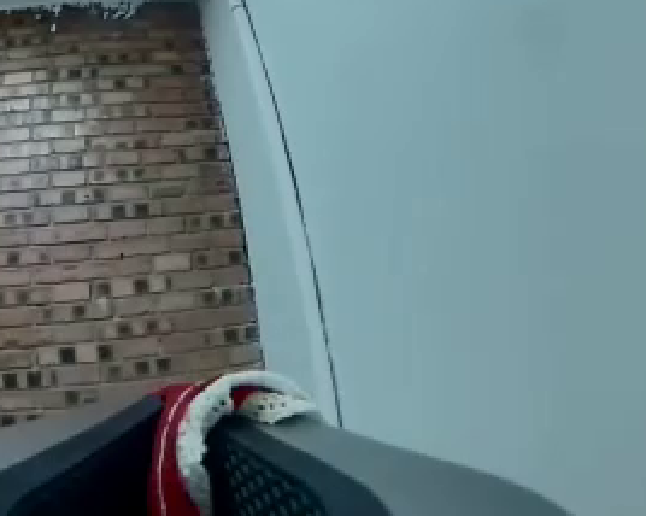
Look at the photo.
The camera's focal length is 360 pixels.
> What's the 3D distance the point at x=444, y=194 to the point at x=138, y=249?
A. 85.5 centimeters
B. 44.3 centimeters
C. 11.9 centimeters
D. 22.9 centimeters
A. 85.5 centimeters
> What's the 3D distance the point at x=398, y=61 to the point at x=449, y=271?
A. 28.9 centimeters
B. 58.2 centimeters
A. 28.9 centimeters
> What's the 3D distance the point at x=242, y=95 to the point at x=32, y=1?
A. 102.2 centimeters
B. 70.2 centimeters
A. 102.2 centimeters
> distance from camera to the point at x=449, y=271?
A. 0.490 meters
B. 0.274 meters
A. 0.490 meters
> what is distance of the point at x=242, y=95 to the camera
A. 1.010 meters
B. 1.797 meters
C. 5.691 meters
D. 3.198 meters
A. 1.010 meters
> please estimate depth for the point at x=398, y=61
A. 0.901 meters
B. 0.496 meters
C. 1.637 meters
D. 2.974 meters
B. 0.496 meters
